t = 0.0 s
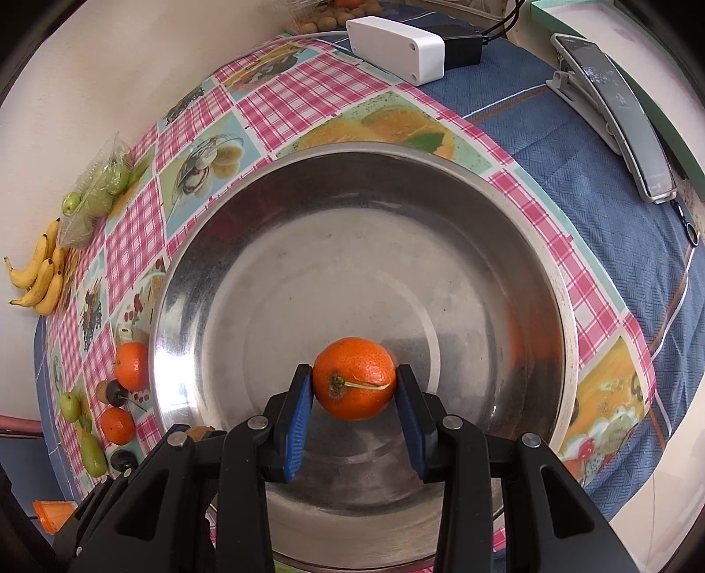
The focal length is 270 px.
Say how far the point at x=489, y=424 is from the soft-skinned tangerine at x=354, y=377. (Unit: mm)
76
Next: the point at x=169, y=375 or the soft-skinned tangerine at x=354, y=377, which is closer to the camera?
soft-skinned tangerine at x=354, y=377
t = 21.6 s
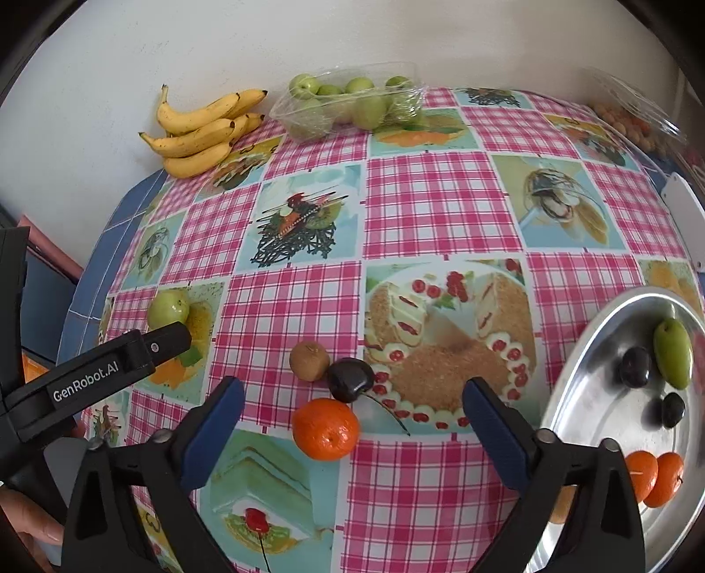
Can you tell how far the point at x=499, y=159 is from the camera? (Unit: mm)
205
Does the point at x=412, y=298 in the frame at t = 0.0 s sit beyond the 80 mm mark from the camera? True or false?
True.
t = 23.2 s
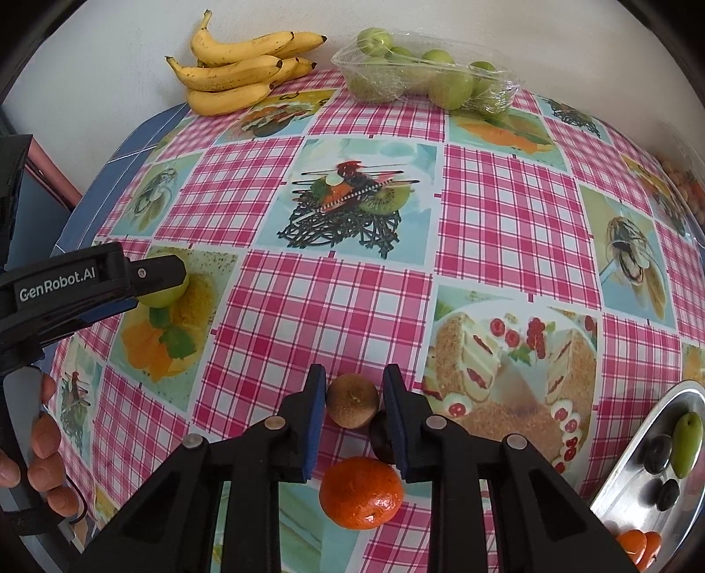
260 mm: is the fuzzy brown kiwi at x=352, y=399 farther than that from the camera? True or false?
False.
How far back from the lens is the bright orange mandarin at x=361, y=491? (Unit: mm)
88
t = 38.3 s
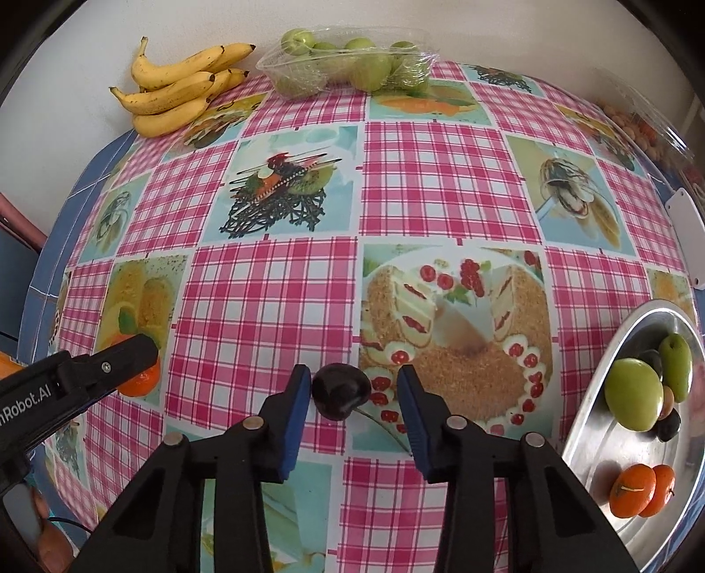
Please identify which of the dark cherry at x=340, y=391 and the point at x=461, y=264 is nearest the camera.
dark cherry at x=340, y=391
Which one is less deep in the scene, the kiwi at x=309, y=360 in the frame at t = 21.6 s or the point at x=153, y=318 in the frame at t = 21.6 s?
kiwi at x=309, y=360 in the frame at t = 21.6 s
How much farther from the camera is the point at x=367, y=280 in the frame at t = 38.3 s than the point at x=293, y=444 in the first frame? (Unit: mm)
75
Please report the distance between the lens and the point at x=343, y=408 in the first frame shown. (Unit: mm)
103
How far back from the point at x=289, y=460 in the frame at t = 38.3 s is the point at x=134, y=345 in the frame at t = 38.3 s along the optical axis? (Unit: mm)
33
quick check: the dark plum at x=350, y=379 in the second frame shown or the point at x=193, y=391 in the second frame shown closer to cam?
dark plum at x=350, y=379 in the second frame shown
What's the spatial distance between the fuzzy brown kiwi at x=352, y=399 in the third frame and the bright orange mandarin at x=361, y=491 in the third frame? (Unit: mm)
41
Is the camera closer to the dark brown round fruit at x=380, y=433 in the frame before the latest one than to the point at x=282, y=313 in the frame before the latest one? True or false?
True.
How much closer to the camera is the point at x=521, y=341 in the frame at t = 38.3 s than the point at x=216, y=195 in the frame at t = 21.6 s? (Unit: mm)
170
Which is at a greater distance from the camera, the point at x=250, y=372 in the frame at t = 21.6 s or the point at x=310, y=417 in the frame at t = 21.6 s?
point at x=250, y=372 in the frame at t = 21.6 s
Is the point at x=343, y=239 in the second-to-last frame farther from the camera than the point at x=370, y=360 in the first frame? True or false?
True.
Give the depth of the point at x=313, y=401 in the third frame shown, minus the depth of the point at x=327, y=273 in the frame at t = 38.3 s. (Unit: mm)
-63
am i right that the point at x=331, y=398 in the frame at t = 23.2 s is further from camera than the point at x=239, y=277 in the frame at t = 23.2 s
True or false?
False.
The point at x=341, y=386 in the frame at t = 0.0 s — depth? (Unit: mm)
101
